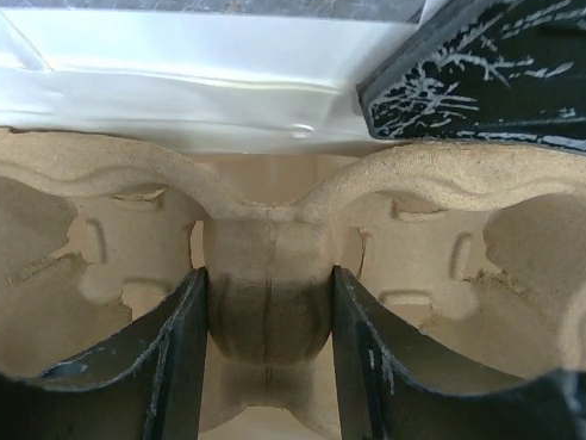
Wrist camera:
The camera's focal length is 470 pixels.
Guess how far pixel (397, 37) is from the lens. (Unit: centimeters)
8.8 cm.
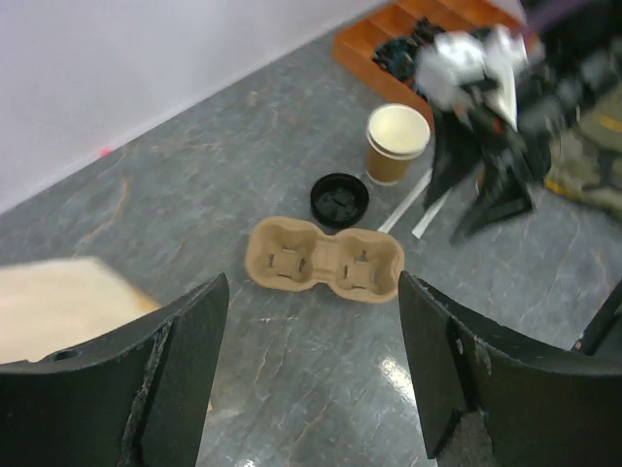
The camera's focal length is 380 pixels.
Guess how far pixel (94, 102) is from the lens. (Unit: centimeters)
56.2 cm.
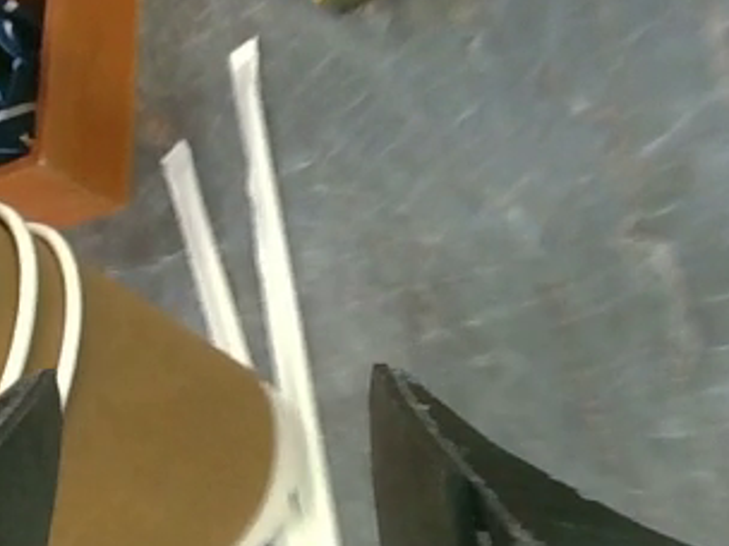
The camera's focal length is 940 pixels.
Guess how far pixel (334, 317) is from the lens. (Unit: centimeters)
31.5 cm.
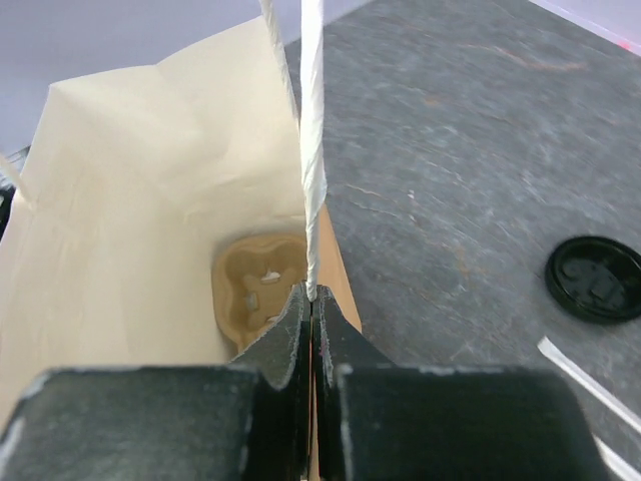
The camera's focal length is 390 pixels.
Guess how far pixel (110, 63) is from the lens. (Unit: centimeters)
61.1 cm.
